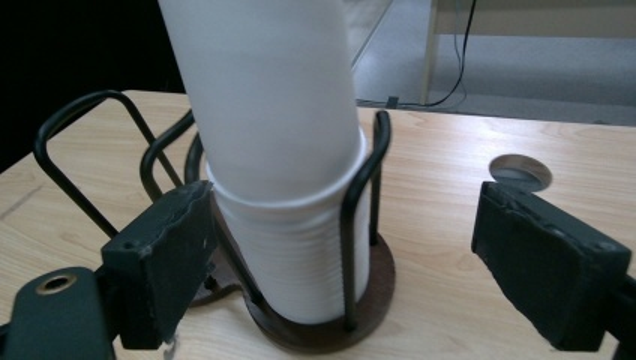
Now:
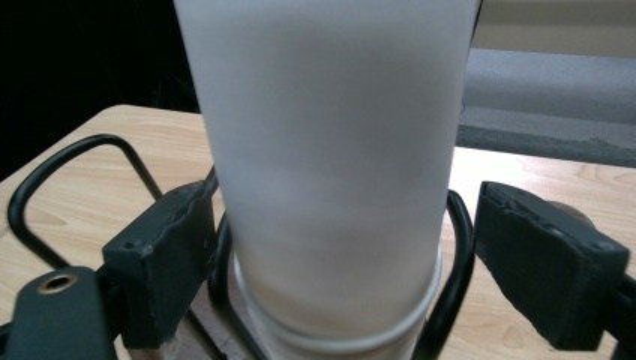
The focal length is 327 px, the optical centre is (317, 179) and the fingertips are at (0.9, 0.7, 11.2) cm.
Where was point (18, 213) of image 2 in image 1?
[41, 146]
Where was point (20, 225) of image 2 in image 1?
[42, 156]
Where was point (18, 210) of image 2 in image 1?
[41, 144]
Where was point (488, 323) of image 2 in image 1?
[445, 252]
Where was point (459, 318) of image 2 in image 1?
[420, 250]
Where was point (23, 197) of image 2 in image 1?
[43, 135]
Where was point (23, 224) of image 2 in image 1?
[44, 156]
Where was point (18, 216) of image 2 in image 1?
[41, 149]
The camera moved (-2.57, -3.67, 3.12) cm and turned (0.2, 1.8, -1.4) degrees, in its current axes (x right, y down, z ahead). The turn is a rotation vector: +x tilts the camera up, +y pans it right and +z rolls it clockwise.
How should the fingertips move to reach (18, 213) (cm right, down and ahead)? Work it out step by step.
Same point in image 1: (41, 146)
Lens distortion: small
With the camera's turn undone = (41, 146) rotated by (-0.2, -1.8, 1.4) degrees = (24, 139)
Shift in y = 139 − 213 = -74 px
Pixels from centre = 139 − 179 = -40 px
Depth = (focal length × move down − pixels from centre × move ahead) ÷ shift = (327 × (-3.67) − (-40) × 3.12) ÷ (-74) = (-1200.09 − (-124.8)) ÷ (-74) = -1075.29 ÷ (-74) = 14.5 cm
Right of the camera ≈ -13.4 cm
Down from the camera ≈ 1.5 cm
From the fingertips = (right, down, depth) − fingertips = (-13.4, 1.5, 14.5) − (0.9, 0.7, 11.2) = (-14.3, 0.8, 3.3) cm
Between the fingers? no
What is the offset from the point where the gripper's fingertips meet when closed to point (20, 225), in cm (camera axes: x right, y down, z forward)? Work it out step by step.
Same point in image 1: (42, 156)
Lens distortion: small
With the camera's turn undone = (42, 156) rotated by (-0.2, -1.8, 1.4) degrees = (25, 150)
Shift in y = 150 − 225 = -75 px
Pixels from centre = 150 − 179 = -29 px
Depth = (focal length × move down − pixels from centre × move ahead) ÷ shift = (327 × (-3.67) − (-29) × 3.12) ÷ (-75) = (-1200.09 − (-90.48)) ÷ (-75) = -1109.61 ÷ (-75) = 14.8 cm
Right of the camera ≈ -13.6 cm
Down from the camera ≈ 2.1 cm
From the fingertips = (right, down, depth) − fingertips = (-13.6, 2.1, 14.8) − (0.9, 0.7, 11.2) = (-14.5, 1.4, 3.6) cm
Between the fingers? no
